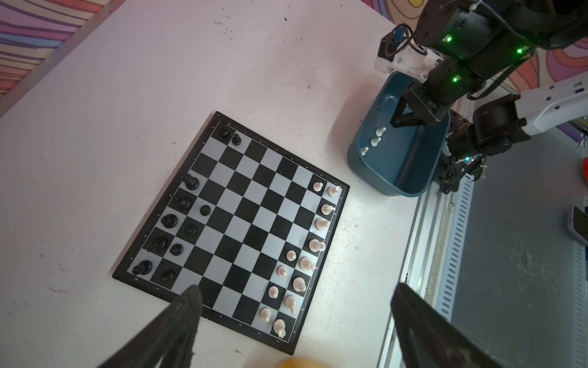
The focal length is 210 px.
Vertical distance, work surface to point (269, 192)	1.7cm.
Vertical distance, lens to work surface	37.4cm.
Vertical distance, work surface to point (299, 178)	1.6cm.
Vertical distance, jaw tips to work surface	27.3cm.
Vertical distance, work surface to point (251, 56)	0.0cm.
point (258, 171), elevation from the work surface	1.7cm.
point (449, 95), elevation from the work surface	17.1cm.
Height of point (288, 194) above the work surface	1.7cm.
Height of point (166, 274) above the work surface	2.3cm.
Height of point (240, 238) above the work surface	1.7cm.
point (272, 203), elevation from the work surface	1.7cm.
